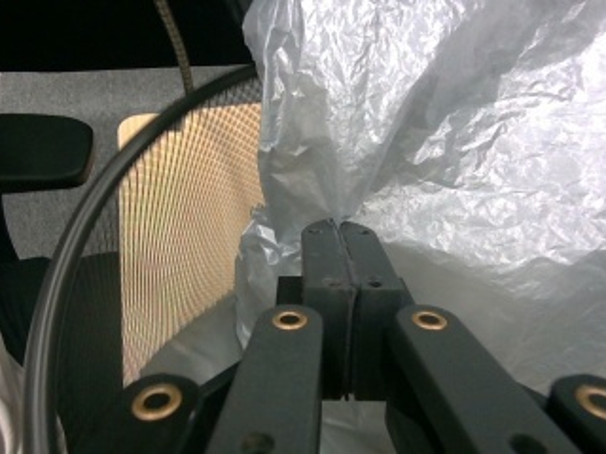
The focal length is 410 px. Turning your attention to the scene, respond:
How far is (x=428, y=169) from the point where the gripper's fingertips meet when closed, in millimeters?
52

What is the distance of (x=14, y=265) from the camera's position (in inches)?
17.69

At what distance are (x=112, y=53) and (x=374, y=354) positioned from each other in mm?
1414

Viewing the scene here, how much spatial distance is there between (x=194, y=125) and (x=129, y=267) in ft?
0.669

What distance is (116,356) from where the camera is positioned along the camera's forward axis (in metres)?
0.415

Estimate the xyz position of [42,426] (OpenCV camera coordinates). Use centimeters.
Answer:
(-6.0, 4.6, 9.4)

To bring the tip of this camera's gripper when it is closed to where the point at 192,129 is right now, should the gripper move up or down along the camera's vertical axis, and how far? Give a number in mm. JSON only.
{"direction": "up", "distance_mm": 128}

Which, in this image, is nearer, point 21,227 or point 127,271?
point 127,271

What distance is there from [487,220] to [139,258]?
0.358 metres

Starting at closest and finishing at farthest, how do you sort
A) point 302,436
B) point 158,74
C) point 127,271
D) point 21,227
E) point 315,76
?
point 302,436, point 315,76, point 127,271, point 21,227, point 158,74

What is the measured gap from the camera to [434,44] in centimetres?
11.3

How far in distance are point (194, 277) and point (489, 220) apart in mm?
325

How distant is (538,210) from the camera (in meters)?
0.132

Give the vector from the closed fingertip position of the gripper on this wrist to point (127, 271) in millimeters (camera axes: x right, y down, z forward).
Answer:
(-180, 37, 291)

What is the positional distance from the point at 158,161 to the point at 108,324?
7.42 inches

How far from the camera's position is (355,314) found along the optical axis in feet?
0.279

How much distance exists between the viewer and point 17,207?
113.2cm

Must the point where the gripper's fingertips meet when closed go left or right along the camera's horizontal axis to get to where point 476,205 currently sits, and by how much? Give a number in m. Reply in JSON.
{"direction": "right", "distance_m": 0.049}

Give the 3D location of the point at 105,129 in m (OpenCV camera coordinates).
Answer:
(-0.630, -0.311, 1.299)

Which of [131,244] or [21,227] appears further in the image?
[21,227]

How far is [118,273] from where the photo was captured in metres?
0.473

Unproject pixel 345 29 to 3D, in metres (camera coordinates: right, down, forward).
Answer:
(0.011, -0.053, 0.110)

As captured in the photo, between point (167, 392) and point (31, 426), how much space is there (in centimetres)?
6.2

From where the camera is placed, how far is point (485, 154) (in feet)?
0.449

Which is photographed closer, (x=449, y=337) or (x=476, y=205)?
(x=449, y=337)

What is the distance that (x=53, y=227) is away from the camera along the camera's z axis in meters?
1.120

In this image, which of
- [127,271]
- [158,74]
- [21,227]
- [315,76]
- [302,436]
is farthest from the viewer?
[158,74]
